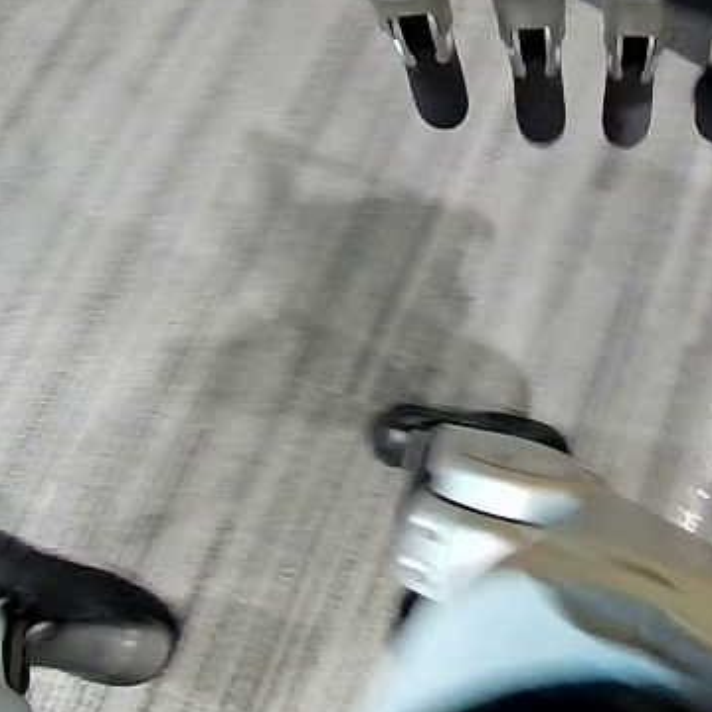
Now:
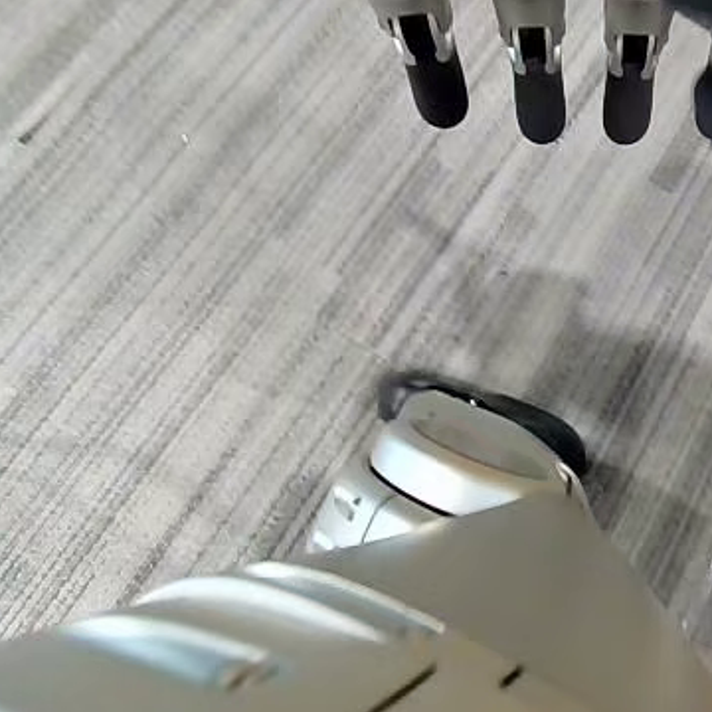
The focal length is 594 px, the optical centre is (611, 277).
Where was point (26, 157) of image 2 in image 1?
out of view
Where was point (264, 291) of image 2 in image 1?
[223, 357]
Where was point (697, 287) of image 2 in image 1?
[646, 281]
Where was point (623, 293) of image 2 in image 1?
[583, 296]
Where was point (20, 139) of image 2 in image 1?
out of view
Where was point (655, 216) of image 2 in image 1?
[601, 219]
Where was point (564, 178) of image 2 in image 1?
[510, 193]
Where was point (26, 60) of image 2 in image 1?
out of view
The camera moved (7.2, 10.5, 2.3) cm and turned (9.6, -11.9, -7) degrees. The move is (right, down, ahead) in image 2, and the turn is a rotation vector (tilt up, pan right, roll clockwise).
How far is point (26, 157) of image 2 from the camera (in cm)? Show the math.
In image 1: out of view, so can't triangulate
Depth by eye ≈ 49.5 cm
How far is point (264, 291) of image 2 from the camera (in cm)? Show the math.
In image 1: (223, 357)
Lens distortion: small
Without the rotation = (223, 357) rotated by (-9.6, 11.9, 7) degrees = (360, 410)
Disparity in y = 410 - 291 = 119 px
Pixels from centre = 410 - 277 = 133 px
Depth = (focal length × move down - pixels from centre × move ahead) / disparity = (594 × 10.5 - 133 × 2.3) / 119 = (6237 - 305.9) / 119 = 5931.1 / 119 = 49.8 cm
